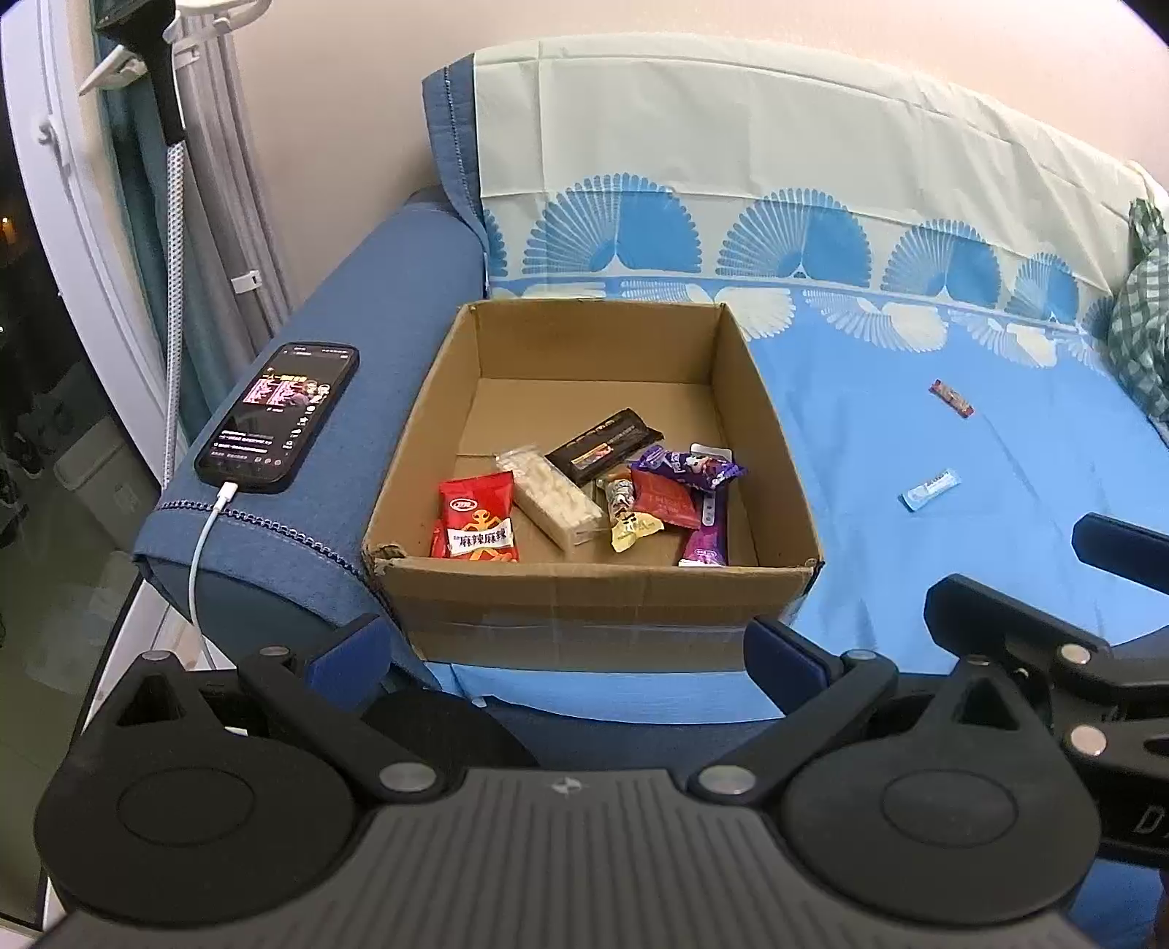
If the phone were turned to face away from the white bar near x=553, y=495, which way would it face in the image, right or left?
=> Left
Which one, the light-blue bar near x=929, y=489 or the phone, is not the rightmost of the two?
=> The phone
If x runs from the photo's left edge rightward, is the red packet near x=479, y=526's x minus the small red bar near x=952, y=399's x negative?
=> Yes
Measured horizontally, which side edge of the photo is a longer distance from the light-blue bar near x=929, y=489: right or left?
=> Left
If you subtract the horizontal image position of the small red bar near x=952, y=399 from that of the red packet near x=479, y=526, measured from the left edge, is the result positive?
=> No
